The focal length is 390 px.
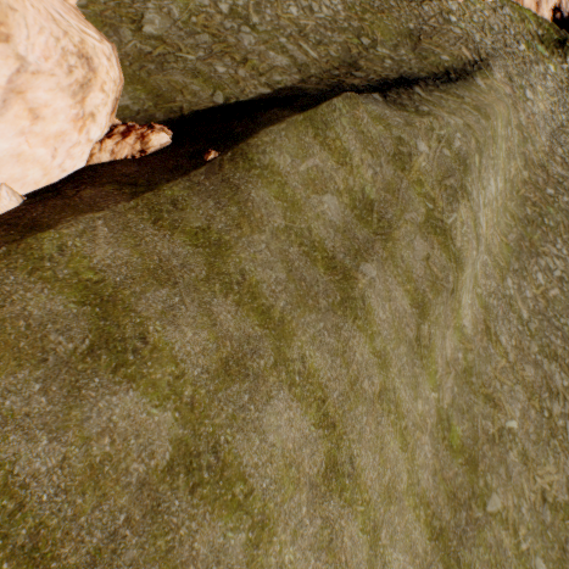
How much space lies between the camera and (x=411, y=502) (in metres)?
13.3

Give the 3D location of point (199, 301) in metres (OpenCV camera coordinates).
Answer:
(-2.18, 0.42, 10.54)

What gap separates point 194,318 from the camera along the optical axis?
402 inches

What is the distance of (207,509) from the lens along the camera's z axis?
8.78m

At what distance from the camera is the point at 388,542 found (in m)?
12.0

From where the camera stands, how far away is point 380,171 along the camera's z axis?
15.9 metres

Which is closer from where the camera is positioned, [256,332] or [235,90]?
[256,332]

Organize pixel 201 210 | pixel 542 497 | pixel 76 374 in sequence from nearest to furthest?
pixel 76 374
pixel 201 210
pixel 542 497

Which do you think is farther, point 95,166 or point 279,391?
point 95,166

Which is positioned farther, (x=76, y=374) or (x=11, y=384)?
(x=76, y=374)

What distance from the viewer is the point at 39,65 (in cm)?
1077

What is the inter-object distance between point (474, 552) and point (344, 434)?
8353 mm

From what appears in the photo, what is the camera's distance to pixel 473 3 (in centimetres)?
3703

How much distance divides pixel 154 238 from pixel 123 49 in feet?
47.0

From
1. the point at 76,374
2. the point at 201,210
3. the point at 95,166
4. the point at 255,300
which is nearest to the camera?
the point at 76,374

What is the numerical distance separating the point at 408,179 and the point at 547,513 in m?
16.3

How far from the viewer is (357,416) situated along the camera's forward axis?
11878mm

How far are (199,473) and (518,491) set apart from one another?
1516cm

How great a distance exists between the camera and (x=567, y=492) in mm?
17928

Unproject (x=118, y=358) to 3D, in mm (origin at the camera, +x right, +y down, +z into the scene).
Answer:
(-3596, 1611, 9122)

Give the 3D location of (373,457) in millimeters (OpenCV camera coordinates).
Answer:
(2788, 5305, 12063)

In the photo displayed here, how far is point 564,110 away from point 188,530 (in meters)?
49.5

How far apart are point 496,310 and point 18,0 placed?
2248 cm
